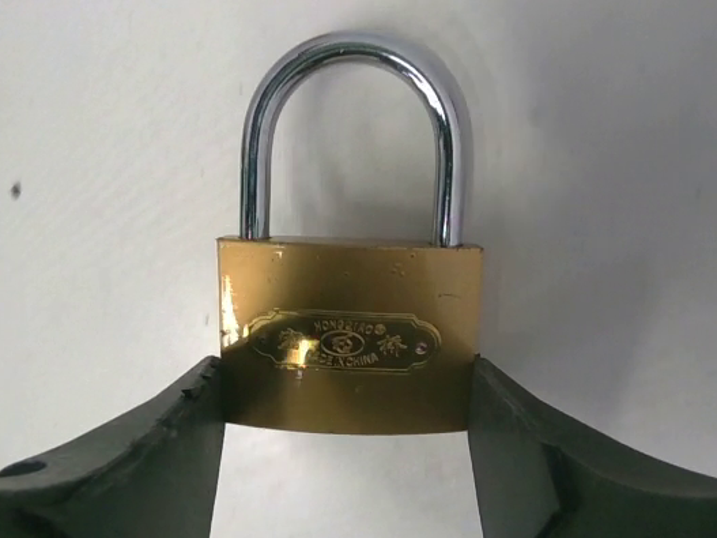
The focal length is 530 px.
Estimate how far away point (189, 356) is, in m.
0.189
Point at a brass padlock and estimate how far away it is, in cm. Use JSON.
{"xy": [347, 337], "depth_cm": 13.2}
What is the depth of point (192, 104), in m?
0.160
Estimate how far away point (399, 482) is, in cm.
17.1
